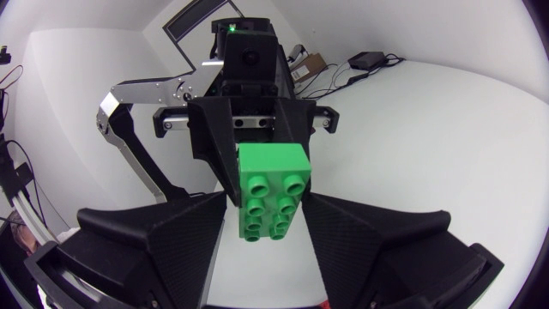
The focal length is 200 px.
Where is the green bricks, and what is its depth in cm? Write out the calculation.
Pixel: (272, 196)
Edges: (241, 191), (303, 191)
Span in the image = 303 − 241 = 62 px
Physical span ≈ 2.8 cm
Depth = focal length × physical span / span in the image = 200 × 2.8 / 62 = 9.0 cm
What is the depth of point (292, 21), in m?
2.03
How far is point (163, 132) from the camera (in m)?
0.15
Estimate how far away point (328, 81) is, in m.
1.04
